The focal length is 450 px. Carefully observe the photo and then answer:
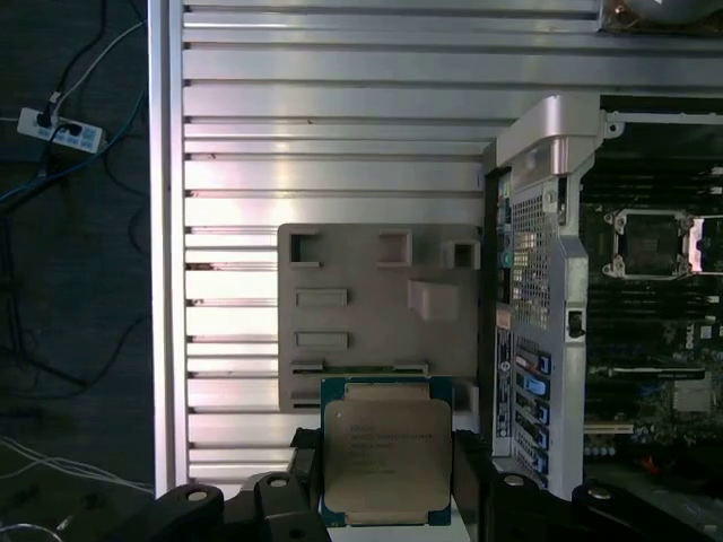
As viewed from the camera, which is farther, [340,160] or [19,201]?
[19,201]

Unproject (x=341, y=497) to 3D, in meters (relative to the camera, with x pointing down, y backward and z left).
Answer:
(0.071, -0.143, 0.006)

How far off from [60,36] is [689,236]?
1587 mm

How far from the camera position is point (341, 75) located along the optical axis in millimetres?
479

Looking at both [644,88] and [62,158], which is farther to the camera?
[62,158]

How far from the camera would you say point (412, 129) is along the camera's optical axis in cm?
48.3

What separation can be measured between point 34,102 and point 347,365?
4.434 ft

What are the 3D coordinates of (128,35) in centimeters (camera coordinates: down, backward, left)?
(-69.4, -127.2, 67.1)

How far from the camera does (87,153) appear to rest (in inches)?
49.84

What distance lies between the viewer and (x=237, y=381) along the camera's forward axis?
49.0 centimetres

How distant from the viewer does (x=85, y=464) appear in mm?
1311

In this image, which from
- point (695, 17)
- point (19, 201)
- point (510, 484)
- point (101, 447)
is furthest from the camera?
point (101, 447)

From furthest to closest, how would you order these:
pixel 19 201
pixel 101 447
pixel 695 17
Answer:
pixel 101 447 > pixel 19 201 > pixel 695 17

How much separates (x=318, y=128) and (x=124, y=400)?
117.3 centimetres

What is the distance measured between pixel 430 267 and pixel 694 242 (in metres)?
0.278

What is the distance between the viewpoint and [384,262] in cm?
44.6

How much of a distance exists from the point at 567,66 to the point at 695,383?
370 mm

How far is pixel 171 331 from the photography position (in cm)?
48.4

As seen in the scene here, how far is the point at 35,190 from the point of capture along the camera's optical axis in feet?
4.056

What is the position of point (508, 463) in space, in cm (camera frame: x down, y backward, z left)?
(19.5, -46.4, -15.4)

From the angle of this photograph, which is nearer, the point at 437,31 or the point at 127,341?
the point at 437,31

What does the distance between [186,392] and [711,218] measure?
597 mm

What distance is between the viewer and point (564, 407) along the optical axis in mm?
326
